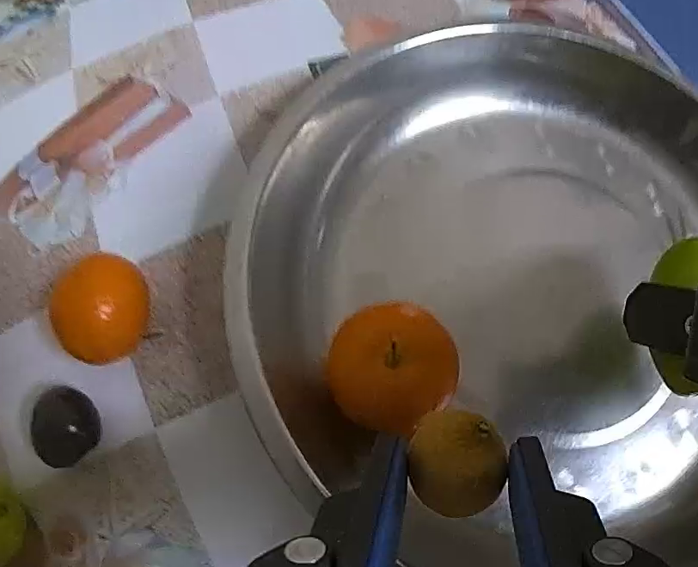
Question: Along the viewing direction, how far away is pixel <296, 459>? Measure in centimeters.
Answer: 13.5 cm

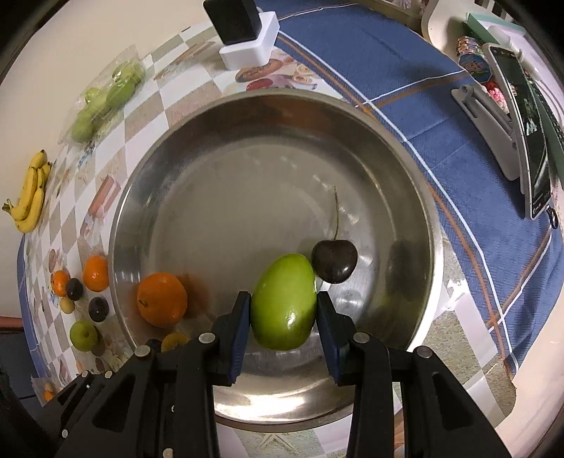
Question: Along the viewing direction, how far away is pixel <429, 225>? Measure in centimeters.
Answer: 9.7 cm

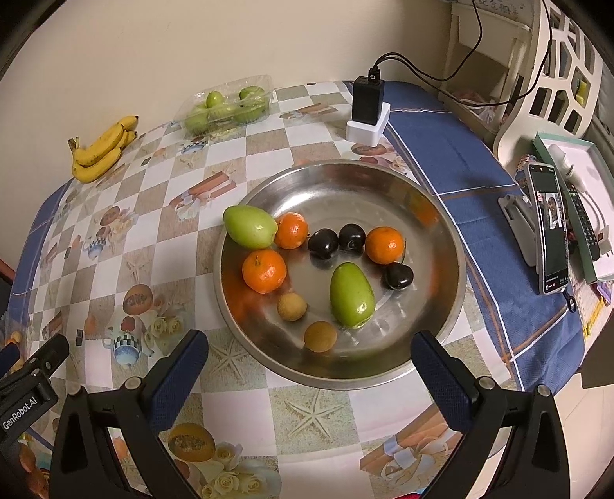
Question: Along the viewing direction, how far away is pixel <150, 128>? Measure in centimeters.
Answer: 45.8 cm

